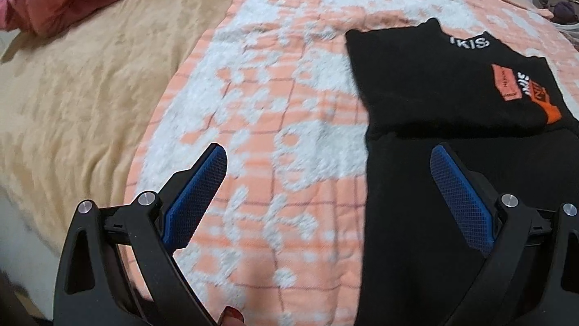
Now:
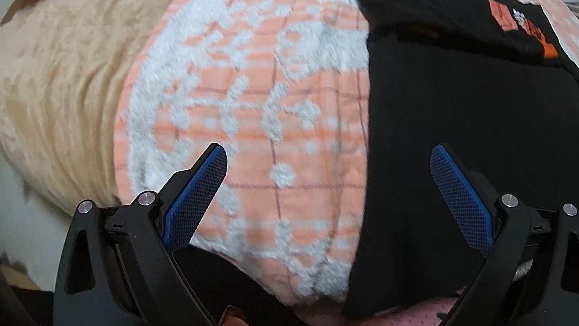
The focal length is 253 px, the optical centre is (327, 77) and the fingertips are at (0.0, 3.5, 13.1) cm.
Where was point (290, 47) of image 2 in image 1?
[287, 153]
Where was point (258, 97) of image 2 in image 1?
[258, 209]
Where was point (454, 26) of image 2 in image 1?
[454, 116]
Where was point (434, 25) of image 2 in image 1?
[433, 119]
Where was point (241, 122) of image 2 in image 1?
[243, 232]
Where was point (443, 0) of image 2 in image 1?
[444, 79]
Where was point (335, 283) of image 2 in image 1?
out of view
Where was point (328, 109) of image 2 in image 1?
[326, 223]
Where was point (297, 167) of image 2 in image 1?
[297, 272]
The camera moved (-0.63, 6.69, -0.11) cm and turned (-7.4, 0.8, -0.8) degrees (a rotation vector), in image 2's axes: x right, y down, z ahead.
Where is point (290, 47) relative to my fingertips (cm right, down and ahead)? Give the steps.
Match in image 1: (287, 153)
Lens distortion: small
Without the rotation = (287, 153) rotated by (7.4, -0.8, 0.8) degrees = (284, 118)
Parallax in y = 118 - 47 = 71 px
Pixels from centre = 118 - 77 = 41 px
Depth = (focal length × move down - pixels from centre × move ahead) / parallax = (253 × 6.69 - 41 × (-0.11)) / 71 = (1692.57 - (-4.51)) / 71 = 1697.08 / 71 = 23.9 cm
Right of the camera = (x - centre x) × depth / focal length = (290 - 327) × 23.9 / 253 = -3.5 cm
Down from the camera = (y - centre y) × depth / focal length = (47 - 77) × 23.9 / 253 = -2.8 cm
Offset = (right, down, depth) - fingertips = (-3.5, -2.8, 23.9) - (0.0, 3.5, 13.1) = (-3.5, -6.3, 10.8) cm
Is that point where the fingertips would close? no
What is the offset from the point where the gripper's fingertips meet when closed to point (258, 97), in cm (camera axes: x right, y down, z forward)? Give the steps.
Match in image 1: (258, 209)
Lens distortion: too large to triangulate
Depth ≈ 19.5 cm
Right of the camera ≈ -5.5 cm
Down from the camera ≈ 1.6 cm
Offset = (right, down, depth) - fingertips = (-5.5, 1.6, 19.5) - (0.0, 3.5, 13.1) = (-5.5, -1.9, 6.4) cm
Is that point where the fingertips would close? no
